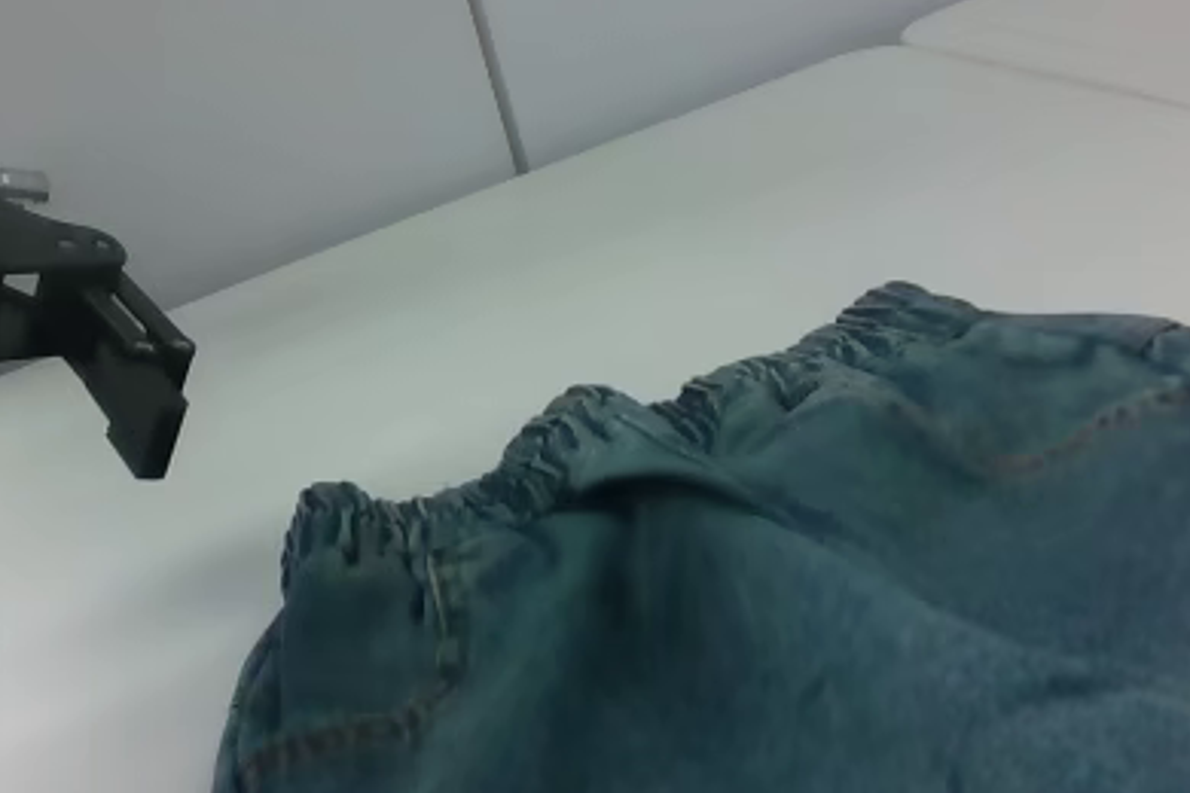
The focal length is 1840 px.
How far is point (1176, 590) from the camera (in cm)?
45.5
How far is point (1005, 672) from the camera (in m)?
0.434
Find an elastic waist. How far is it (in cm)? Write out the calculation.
Location: (547, 462)
Opposite edges: (285, 556), (955, 301)
Apparent span = √((955 − 285)² + (556 − 301)²) = 717 px
True span ≈ 24.1 cm
Distance = focal length × true span / apparent span = 1840 × 24.1 / 717 = 61.8 cm
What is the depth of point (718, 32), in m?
0.918
